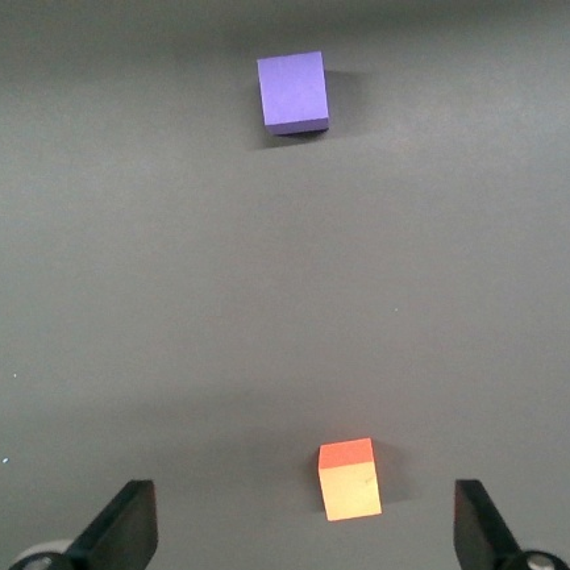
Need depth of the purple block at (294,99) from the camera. Approximately 47.4 cm
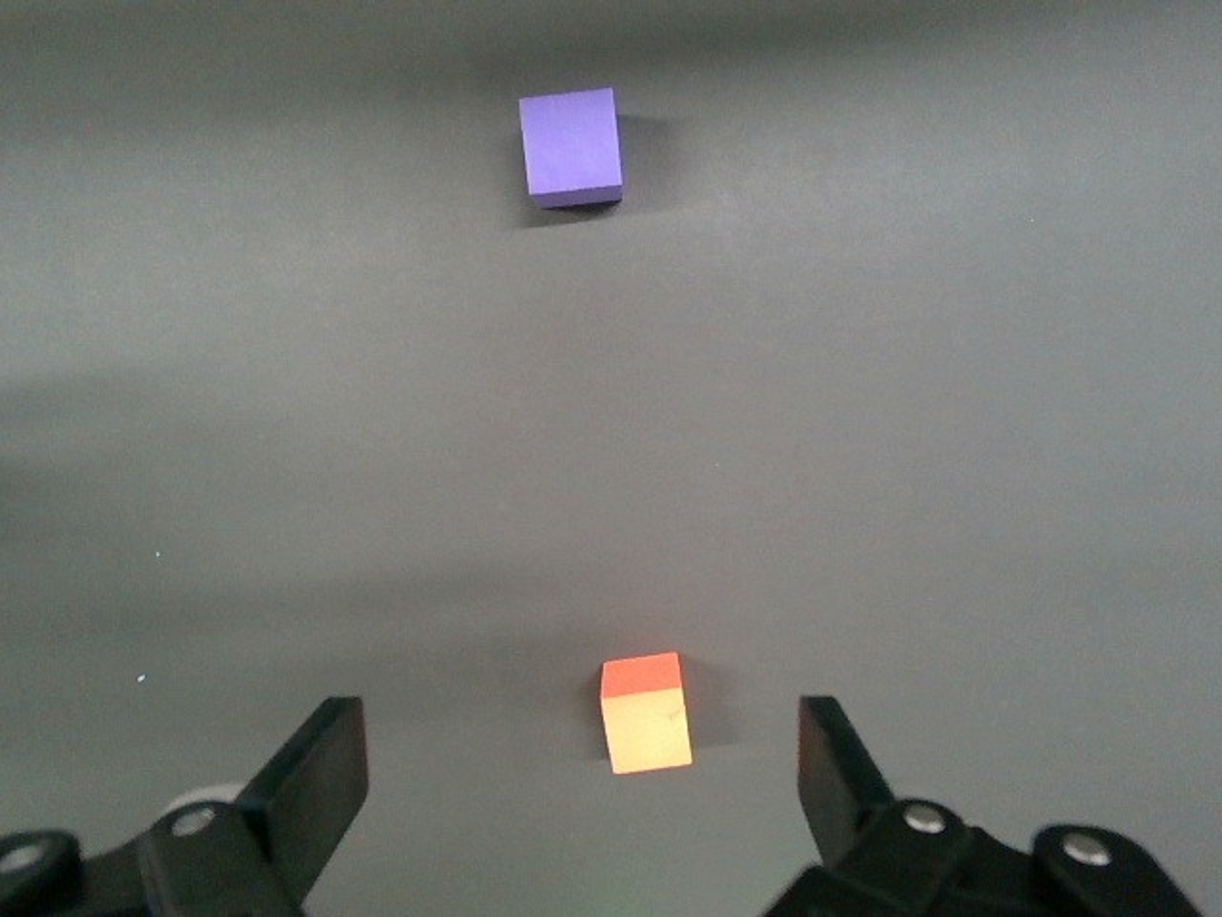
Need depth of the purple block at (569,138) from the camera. Approximately 46.9 cm
